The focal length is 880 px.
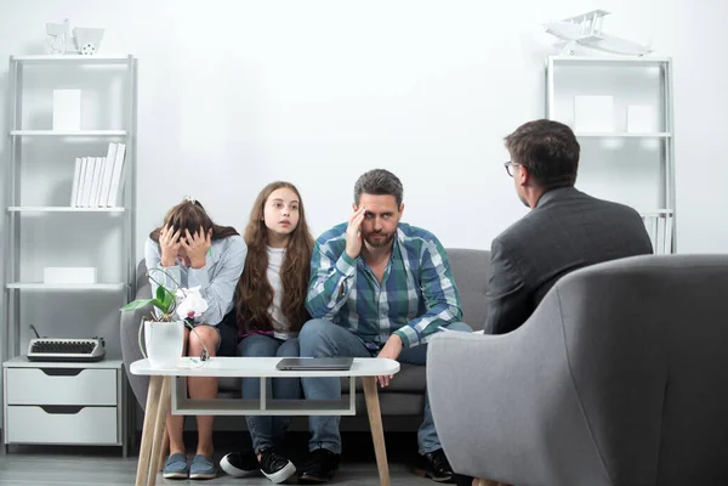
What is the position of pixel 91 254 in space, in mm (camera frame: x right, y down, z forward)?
(-1314, 56, 4234)

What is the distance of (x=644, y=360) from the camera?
183 cm

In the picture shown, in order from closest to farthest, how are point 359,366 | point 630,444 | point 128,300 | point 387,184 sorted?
point 630,444, point 359,366, point 387,184, point 128,300

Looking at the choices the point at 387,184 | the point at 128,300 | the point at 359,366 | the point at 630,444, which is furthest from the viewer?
the point at 128,300

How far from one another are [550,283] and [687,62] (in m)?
2.70

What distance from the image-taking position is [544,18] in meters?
4.30

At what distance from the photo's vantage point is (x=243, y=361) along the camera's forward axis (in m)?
2.87

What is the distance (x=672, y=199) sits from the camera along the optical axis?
4.12m

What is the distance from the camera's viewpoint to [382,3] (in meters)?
4.32

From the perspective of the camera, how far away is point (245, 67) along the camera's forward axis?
4273 millimetres

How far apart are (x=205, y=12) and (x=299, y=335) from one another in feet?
5.77

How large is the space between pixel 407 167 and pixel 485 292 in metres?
0.75

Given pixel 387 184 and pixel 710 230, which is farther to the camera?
pixel 710 230

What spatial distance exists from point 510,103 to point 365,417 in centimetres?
169

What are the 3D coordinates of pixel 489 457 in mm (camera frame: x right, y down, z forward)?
(309, 528, 2162)

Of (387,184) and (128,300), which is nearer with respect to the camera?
(387,184)

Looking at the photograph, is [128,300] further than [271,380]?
Yes

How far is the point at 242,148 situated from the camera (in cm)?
425

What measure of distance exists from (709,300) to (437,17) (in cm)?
278

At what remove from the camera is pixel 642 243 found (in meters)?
2.17

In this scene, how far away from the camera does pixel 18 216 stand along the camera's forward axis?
13.6 ft

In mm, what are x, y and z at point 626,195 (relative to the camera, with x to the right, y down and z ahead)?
(1289, -235, 4309)

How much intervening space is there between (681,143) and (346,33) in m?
1.74
